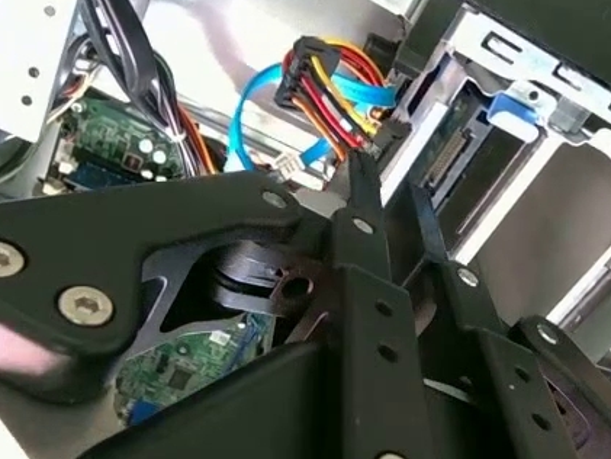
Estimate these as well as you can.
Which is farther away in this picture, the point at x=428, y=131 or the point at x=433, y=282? The point at x=428, y=131 is the farther one.
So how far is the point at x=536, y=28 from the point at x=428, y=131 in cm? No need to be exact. It's about 5cm.
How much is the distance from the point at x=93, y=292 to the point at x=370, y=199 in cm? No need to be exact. Close to 8cm.
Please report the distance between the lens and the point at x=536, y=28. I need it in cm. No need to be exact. Roughly 16cm.
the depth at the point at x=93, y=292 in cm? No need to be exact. It's about 7cm away.
